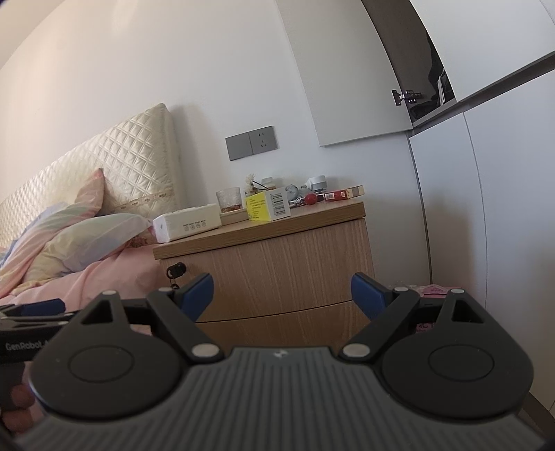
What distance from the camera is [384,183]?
2.831 feet

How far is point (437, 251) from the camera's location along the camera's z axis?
0.790m

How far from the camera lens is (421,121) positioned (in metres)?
0.724

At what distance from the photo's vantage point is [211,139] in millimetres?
899

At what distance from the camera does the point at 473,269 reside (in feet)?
1.853

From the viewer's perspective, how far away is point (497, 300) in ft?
1.479

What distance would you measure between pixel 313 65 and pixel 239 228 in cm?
69.9

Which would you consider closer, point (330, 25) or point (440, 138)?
point (440, 138)

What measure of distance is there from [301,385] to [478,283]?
0.741 m

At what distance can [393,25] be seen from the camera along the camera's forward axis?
75.3 centimetres

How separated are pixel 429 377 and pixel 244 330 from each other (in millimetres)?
481

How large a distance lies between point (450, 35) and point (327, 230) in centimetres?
52.6

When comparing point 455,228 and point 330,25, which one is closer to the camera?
point 455,228

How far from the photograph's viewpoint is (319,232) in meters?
0.432

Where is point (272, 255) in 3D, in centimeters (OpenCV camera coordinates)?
(-1.8, 6.9, 44.7)

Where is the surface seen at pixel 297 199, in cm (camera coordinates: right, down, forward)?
(4.1, -4.7, 74.3)

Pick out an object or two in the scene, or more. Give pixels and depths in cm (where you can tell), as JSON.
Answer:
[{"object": "glass", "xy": [228, 200]}, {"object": "wooden nightstand", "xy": [277, 263], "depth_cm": 44.7}, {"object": "yellow box", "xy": [267, 207], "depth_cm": 44.4}, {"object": "red packet", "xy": [342, 194], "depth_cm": 55.5}, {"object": "white tissue pack", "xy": [187, 227], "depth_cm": 53.1}]
